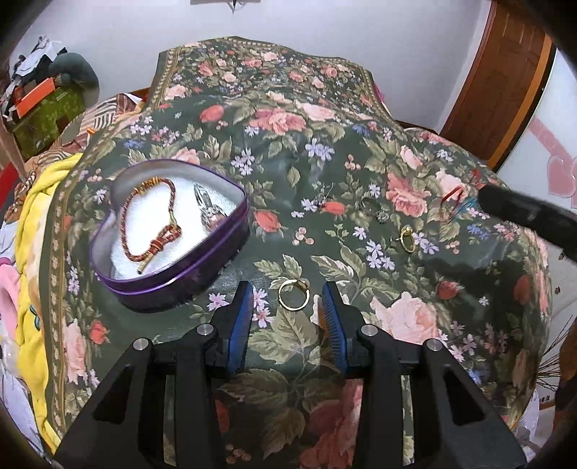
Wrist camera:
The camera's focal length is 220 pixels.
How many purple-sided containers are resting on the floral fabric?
There is one purple-sided container on the floral fabric.
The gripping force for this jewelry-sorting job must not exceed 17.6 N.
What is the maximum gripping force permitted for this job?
17.6 N
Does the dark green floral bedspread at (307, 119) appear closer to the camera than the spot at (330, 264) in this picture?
Nope
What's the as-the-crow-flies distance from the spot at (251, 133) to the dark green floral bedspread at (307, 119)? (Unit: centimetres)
7.4 cm
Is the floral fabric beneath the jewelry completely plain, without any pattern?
No, the fabric is covered with a floral pattern.
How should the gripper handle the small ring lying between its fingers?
It should close gently around the band and lift it slowly, so that the ring is not bent or dropped.
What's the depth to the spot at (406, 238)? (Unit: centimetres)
17.6 cm
